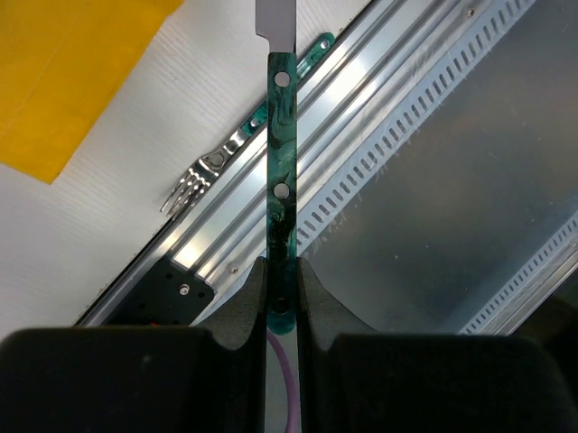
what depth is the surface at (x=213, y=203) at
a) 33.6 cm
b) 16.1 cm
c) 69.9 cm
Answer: a
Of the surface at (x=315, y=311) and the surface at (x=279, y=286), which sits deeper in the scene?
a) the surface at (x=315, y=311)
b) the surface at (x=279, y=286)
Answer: b
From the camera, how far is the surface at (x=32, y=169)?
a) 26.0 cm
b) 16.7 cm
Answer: a
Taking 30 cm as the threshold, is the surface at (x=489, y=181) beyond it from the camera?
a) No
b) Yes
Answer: b
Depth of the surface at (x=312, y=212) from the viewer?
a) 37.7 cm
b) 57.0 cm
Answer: a
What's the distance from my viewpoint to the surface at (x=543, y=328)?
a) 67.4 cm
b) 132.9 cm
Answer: a
